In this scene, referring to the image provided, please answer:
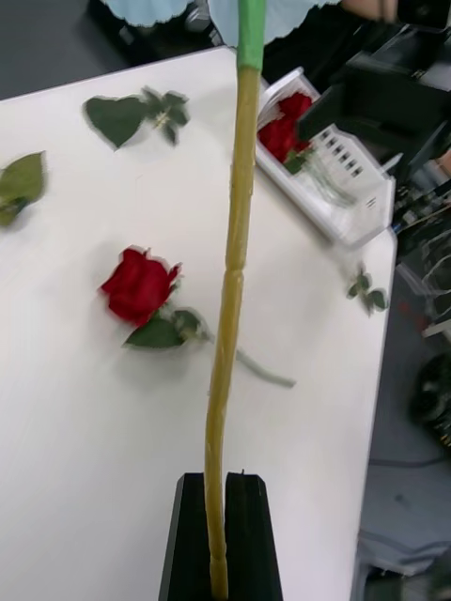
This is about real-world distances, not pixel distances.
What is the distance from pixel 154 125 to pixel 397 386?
2.157 metres

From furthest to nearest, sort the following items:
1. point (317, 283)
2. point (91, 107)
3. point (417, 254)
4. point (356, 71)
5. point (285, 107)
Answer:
point (417, 254), point (285, 107), point (317, 283), point (91, 107), point (356, 71)

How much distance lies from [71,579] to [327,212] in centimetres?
81.2

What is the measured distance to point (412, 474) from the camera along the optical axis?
194.0cm

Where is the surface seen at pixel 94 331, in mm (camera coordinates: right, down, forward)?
(-139, 34, 398)

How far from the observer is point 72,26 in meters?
1.879

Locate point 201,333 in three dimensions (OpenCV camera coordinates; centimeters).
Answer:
(-2.8, 4.3, 47.9)

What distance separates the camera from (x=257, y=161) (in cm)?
76.0

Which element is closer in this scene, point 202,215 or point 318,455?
point 318,455

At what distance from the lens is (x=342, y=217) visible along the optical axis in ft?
2.995

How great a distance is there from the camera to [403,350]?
8.092 ft

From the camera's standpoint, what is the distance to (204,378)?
45.9 cm

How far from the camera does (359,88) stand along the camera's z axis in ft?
1.048

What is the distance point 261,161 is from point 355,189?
341 mm

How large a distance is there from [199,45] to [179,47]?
20.8cm

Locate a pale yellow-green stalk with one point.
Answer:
(231, 311)

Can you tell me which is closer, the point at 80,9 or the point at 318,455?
the point at 318,455

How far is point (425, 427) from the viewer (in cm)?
220.9
